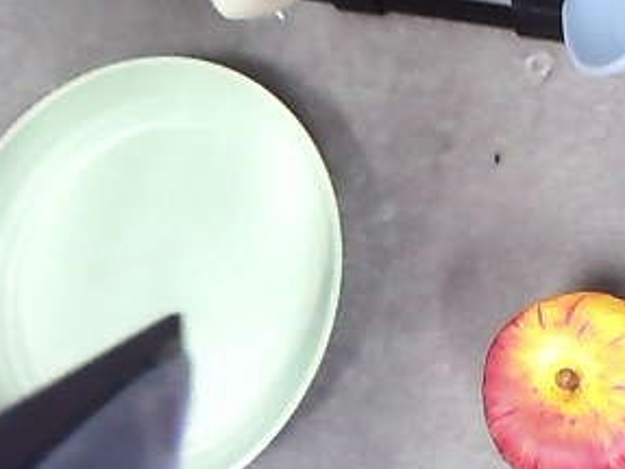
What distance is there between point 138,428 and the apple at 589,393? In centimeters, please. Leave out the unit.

23.9

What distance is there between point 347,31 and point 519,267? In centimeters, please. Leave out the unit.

14.0

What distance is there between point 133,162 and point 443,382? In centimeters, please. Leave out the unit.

18.4

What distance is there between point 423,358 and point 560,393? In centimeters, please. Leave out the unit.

9.1

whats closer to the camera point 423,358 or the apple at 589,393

apple at 589,393

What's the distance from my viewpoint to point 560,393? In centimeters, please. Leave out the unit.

33.0

